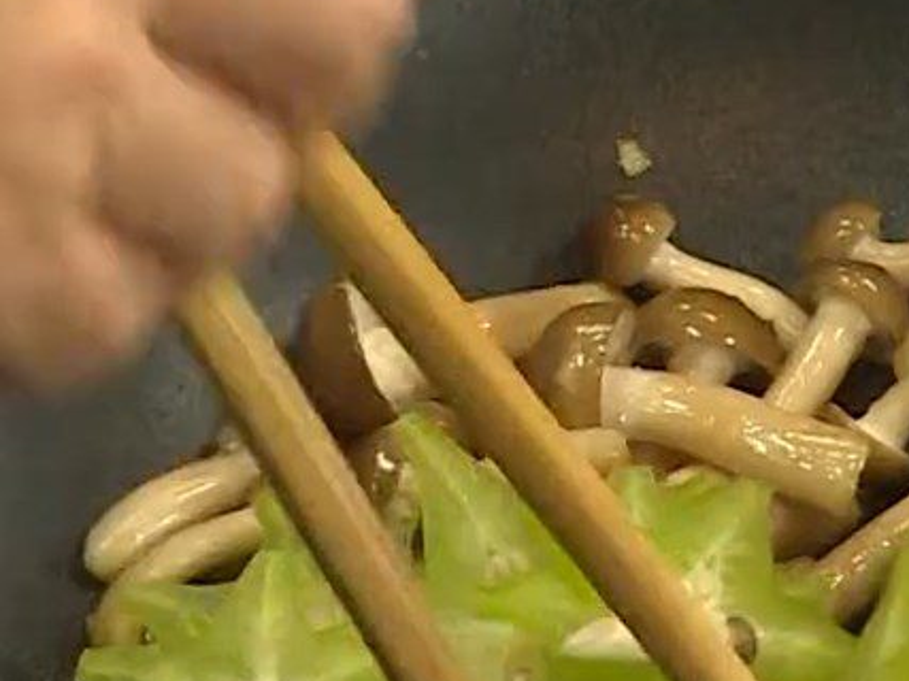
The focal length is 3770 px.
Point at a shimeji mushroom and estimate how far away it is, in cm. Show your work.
Position in the image: (382, 360)
Opposite edges: (296, 373), (612, 292)
Apparent span = √((612 - 296)² + (373 - 292)²) = 326 px
Actual span ≈ 5.4 cm
Depth = focal length × actual span / apparent span = 3770 × 5.4 / 326 = 62.4 cm
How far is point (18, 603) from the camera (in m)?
0.610
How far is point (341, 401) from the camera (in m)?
0.627
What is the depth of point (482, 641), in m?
0.562
